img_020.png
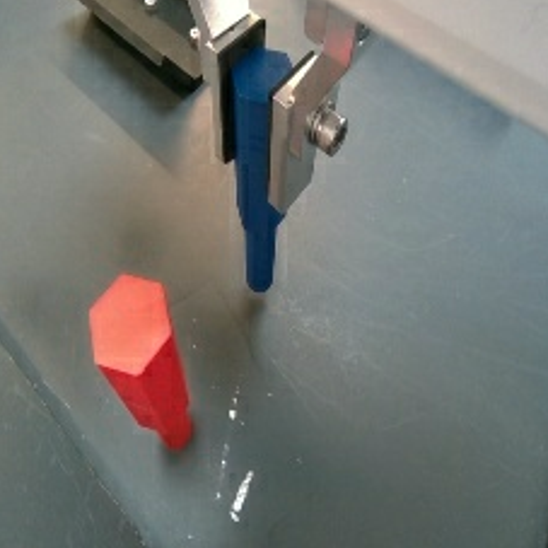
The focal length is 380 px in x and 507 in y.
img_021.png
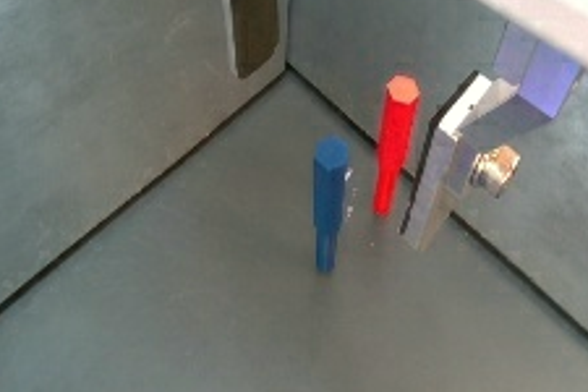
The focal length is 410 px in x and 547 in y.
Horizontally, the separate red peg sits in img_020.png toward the left.
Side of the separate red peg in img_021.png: right.
